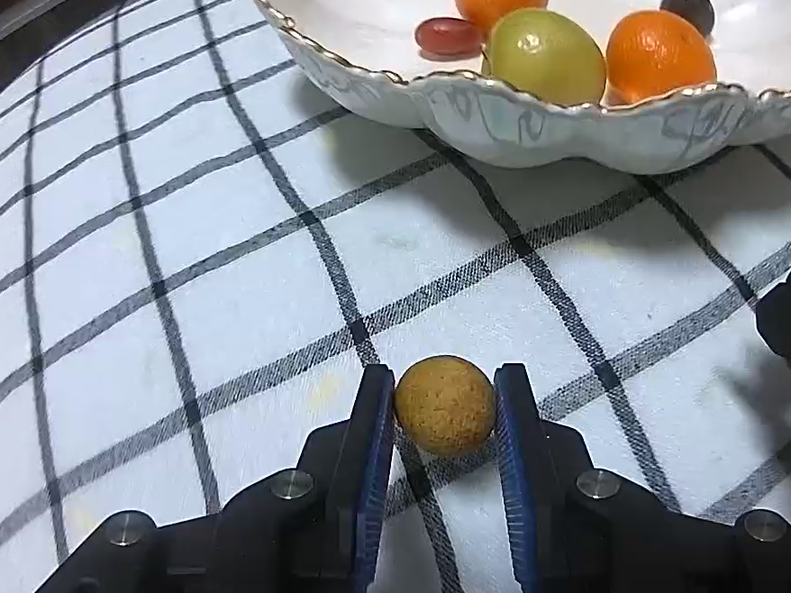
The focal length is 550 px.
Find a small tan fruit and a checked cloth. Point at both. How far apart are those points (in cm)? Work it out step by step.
Small tan fruit: at (446, 405), depth ≈ 10.9 cm
Checked cloth: at (180, 259), depth ≈ 19.5 cm
Difference in the image plane ≈ 10.4 cm
Depth difference = 19.5 − 10.9 = 8.6 cm
Straight-line distance = √(difference in the image plane² + depth difference²) = √(10.4² + 8.6²) = 13.5 cm
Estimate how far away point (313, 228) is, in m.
0.200
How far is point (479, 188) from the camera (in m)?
0.207
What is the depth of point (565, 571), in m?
0.066
